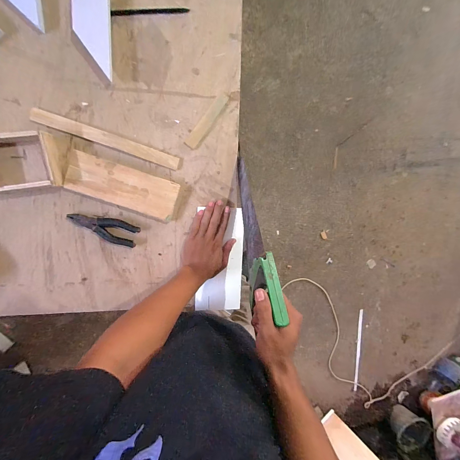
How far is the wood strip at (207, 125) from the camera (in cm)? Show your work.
Opposite edges: (228, 94), (188, 147)
Physical span across the view ≈ 14.5 cm
Span in the image = √((228 − 188)² + (147 − 94)²) = 66 px
Focal length ≈ 230 px
Depth = focal length × physical span / span in the image = 230 × 14.5 / 66 = 50.5 cm
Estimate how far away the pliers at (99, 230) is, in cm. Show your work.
Opposite edges: (66, 214), (139, 233)
Physical span across the view ≈ 16.3 cm
Span in the image = √((139 − 66)² + (233 − 214)²) = 75 px
Depth = focal length × physical span / span in the image = 230 × 16.3 / 75 = 50.0 cm
